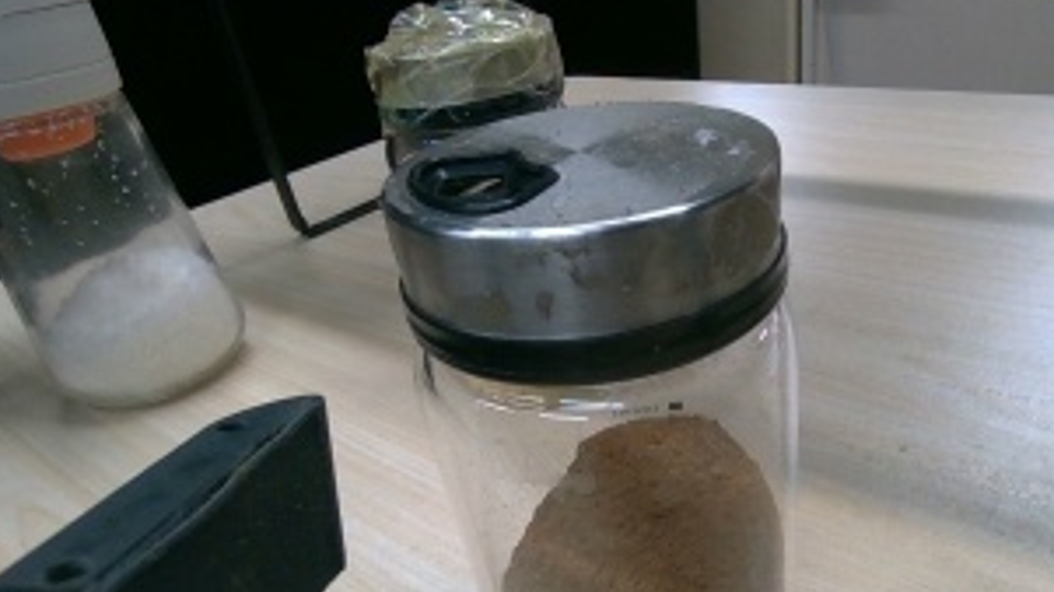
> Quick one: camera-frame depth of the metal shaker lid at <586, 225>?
Around 3.3 inches.
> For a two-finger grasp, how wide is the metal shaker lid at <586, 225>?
Around 1.9 inches.
